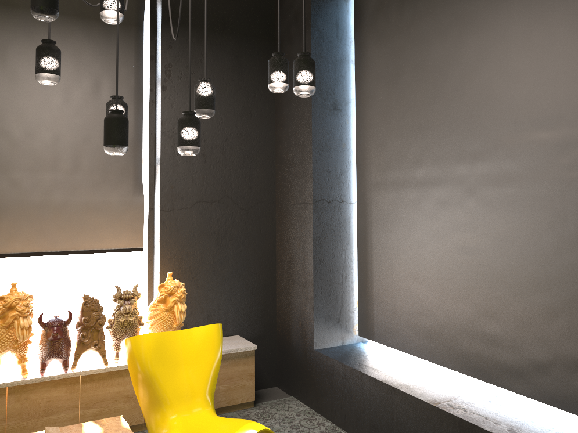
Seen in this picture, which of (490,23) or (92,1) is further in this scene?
(92,1)

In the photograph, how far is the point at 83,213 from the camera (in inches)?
169

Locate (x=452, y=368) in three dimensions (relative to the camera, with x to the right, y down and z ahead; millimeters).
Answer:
(1109, 1028, 3566)

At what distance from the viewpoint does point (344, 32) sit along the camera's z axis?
446cm

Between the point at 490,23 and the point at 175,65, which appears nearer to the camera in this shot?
the point at 490,23

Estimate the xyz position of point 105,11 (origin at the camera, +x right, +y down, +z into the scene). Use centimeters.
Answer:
(-802, -896, 2185)

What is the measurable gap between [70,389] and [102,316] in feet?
1.72

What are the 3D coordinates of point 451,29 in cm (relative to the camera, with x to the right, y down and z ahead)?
(113, -129, 346)

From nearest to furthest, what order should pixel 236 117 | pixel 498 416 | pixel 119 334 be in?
pixel 498 416
pixel 119 334
pixel 236 117

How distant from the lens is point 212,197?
4619 mm

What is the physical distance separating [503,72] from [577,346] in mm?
1617

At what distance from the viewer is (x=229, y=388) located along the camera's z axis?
4302mm

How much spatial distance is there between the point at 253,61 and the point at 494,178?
2.58 meters

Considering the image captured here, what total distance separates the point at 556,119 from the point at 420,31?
134cm

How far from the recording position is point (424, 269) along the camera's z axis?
12.4 feet

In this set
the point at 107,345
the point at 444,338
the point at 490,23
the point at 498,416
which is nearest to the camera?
the point at 498,416

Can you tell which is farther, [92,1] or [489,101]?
[92,1]

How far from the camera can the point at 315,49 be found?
431 cm

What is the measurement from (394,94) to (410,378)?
211 cm

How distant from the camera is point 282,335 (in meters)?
4.83

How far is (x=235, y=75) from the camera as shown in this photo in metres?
4.70

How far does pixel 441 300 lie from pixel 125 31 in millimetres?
3441

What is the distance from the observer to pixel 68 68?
13.9 ft
